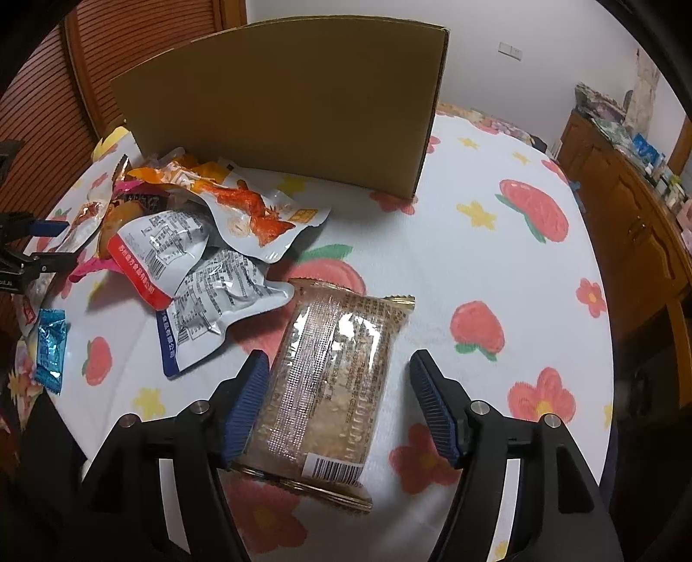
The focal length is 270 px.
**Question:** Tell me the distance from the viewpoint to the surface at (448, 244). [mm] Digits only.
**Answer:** 162

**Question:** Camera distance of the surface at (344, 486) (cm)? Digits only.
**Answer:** 8.6

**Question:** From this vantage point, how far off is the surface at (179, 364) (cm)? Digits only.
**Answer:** 11.8

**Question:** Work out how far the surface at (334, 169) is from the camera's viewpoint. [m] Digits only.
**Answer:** 0.182

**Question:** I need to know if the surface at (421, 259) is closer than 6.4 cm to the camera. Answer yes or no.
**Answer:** No

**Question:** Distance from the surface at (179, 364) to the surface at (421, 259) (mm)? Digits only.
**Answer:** 151

